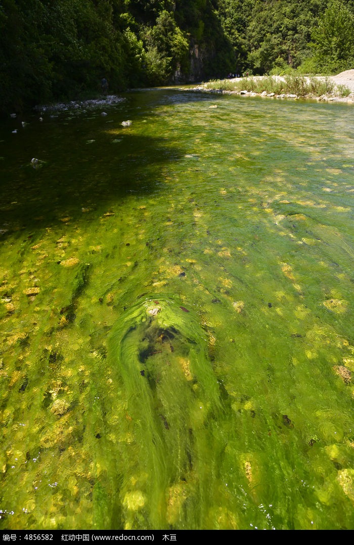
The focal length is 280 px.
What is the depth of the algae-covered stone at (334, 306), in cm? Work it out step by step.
Endpoints: (323, 303), (346, 308)
Actual size ≈ 19.7 cm
Size in the image = √((346 − 323)² + (308 − 303)²) = 24 px
Depth = focal length × actual size / size in the image = 280 × 19.7 / 24 = 229.8 cm
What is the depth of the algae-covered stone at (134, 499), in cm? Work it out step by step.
Endpoints: (122, 501), (145, 501)
Actual size ≈ 10.5 cm
Size in the image = 145 − 122 = 23 px
Depth = focal length × actual size / size in the image = 280 × 10.5 / 23 = 127.8 cm
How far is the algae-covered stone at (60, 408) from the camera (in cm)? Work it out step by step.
Endpoints: (51, 407), (69, 406)
Actual size ≈ 10.7 cm
Size in the image = √((69 − 51)² + (407 − 406)²) = 18 px
Depth = focal length × actual size / size in the image = 280 × 10.7 / 18 = 166.4 cm
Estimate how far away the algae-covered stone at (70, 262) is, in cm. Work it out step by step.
Endpoints: (60, 265), (78, 259)
Actual size ≈ 20.1 cm
Size in the image = √((78 − 60)² + (265 − 259)²) = 19 px
Depth = focal length × actual size / size in the image = 280 × 20.1 / 19 = 296.2 cm
